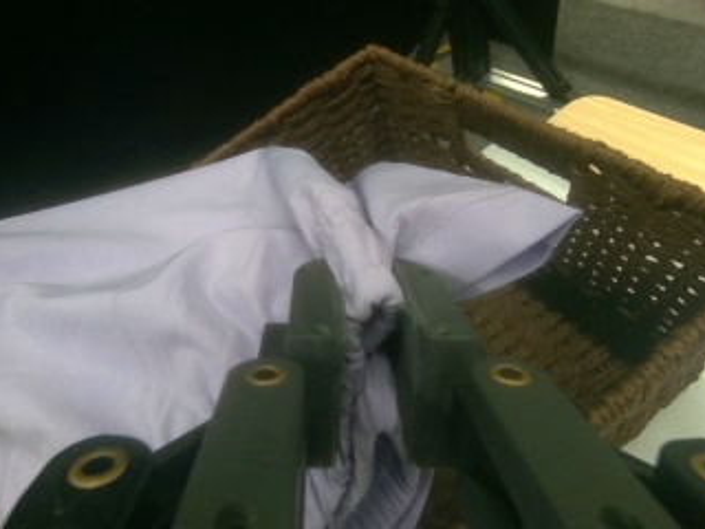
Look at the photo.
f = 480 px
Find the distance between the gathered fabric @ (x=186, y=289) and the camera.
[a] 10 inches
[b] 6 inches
b
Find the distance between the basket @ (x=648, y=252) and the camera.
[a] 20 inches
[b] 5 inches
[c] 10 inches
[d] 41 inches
c
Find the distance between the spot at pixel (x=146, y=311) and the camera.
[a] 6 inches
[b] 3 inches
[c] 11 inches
a
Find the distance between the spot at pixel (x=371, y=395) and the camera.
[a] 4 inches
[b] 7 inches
a
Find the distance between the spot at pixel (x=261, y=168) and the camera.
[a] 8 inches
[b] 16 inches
a
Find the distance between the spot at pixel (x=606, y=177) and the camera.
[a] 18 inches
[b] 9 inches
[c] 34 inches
b
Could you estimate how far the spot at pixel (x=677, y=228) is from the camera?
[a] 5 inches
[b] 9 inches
b
